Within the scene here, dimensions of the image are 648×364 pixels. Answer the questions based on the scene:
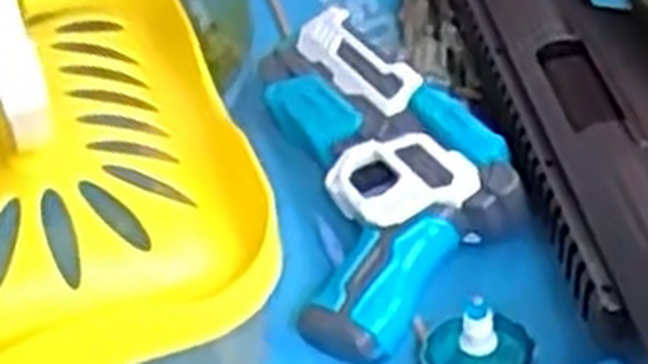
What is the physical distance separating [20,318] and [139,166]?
2.40 inches

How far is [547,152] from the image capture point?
0.475 meters

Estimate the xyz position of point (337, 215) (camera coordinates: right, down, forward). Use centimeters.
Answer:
(0.6, 1.3, 52.6)

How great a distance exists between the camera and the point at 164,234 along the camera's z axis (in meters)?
0.368

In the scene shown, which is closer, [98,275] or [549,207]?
[98,275]

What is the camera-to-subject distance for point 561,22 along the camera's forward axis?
53.1 cm

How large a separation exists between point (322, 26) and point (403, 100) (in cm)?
6.9

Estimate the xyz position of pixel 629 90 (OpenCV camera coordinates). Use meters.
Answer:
(0.118, -0.035, 0.499)

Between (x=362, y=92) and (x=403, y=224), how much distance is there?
0.083m

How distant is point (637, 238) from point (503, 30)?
0.483ft

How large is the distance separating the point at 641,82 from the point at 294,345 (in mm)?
167

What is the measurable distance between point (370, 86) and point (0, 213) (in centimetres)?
20.8

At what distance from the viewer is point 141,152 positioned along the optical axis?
0.393 m

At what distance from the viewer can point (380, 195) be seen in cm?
49.3

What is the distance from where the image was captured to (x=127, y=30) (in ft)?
1.502

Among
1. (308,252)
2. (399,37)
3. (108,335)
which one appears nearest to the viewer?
(108,335)

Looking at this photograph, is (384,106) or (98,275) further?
(384,106)

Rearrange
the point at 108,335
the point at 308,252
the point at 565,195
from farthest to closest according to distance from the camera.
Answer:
the point at 308,252 > the point at 565,195 > the point at 108,335

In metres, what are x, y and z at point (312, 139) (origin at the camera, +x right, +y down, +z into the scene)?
(-0.005, -0.017, 0.533)

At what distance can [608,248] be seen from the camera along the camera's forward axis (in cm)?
42.6

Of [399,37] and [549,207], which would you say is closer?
[549,207]

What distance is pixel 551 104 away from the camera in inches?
19.52

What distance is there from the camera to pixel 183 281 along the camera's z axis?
0.361m
